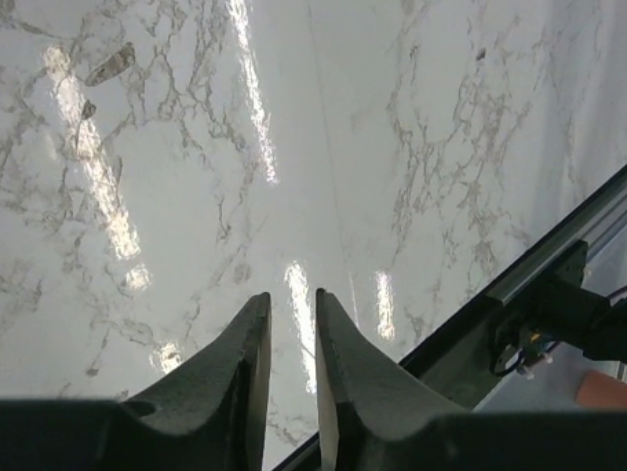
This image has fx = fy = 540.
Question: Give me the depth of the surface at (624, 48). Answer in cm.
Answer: 57.9 centimetres or so.

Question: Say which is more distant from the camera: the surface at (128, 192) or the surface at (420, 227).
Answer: The surface at (420, 227) is further.

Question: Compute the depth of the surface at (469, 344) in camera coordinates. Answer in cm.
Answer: About 54.1 centimetres from the camera.

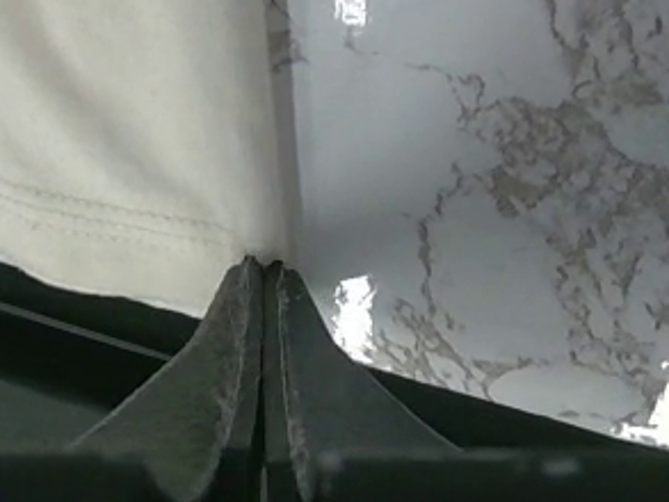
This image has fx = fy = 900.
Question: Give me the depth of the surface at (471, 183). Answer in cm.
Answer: 12.9 centimetres or so.

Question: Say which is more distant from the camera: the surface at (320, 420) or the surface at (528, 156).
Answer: The surface at (528, 156) is further.

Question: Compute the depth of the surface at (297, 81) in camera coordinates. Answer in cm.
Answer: About 12.8 centimetres from the camera.

